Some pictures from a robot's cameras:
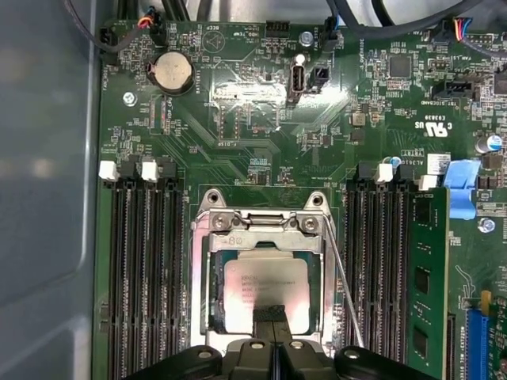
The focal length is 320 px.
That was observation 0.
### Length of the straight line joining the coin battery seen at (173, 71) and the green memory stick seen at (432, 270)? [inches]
about 6.3 inches

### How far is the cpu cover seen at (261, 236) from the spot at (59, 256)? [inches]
about 3.7 inches

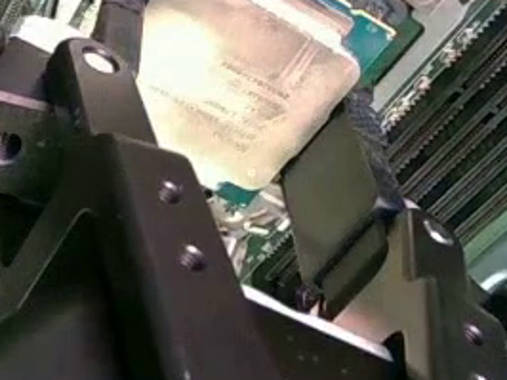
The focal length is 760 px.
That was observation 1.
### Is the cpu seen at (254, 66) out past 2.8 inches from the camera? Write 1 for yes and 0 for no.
1

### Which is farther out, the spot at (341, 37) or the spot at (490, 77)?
the spot at (490, 77)

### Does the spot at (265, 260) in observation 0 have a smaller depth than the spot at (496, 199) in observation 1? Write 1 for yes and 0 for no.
1

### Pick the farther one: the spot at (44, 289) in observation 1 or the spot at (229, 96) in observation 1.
the spot at (229, 96) in observation 1

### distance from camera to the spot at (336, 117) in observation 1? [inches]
about 6.0 inches

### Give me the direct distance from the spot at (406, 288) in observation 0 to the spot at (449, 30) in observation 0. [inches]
about 5.3 inches

